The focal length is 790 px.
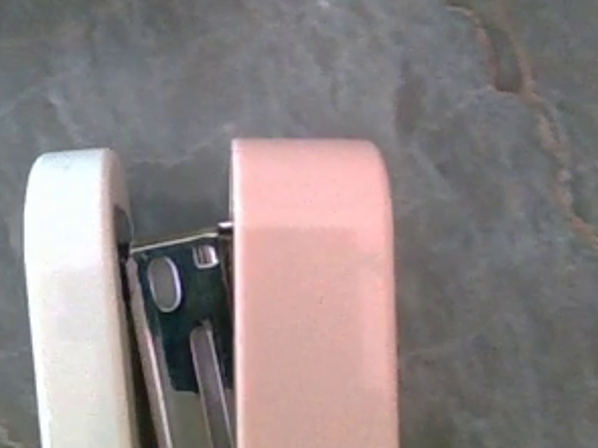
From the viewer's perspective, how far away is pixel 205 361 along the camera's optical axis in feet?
0.249

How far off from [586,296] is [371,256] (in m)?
0.045

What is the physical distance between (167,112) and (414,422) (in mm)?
50

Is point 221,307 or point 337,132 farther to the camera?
point 337,132

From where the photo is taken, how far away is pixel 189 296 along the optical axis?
7.7 cm

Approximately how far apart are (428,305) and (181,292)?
38mm

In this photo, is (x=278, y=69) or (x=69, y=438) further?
(x=278, y=69)

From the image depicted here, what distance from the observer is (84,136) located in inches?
3.88

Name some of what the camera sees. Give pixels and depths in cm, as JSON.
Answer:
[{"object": "pink-and-cream mini stapler", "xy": [252, 430], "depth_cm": 7.0}]

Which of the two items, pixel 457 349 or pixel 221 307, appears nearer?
pixel 221 307

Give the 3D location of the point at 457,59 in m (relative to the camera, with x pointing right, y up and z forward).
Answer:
(0.020, 0.021, 0.106)

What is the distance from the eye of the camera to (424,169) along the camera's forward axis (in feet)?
0.341

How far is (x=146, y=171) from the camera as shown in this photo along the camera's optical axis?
0.326 feet

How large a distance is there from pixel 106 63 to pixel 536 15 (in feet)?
0.186

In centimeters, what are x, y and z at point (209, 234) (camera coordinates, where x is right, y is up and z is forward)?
(-0.9, -0.1, 7.8)

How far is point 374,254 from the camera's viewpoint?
0.239 feet

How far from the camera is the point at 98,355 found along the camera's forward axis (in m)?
0.071

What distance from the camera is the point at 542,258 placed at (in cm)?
10.5
